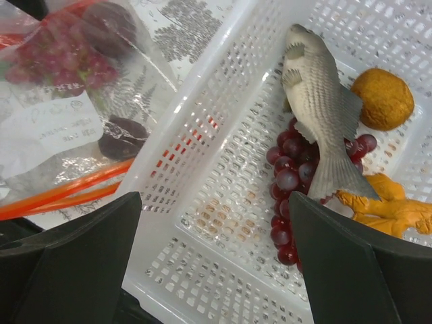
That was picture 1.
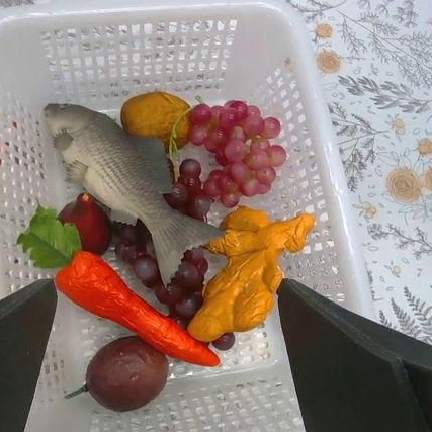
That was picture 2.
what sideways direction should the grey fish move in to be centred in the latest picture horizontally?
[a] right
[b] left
[a] right
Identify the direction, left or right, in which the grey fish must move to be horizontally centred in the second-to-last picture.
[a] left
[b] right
[a] left
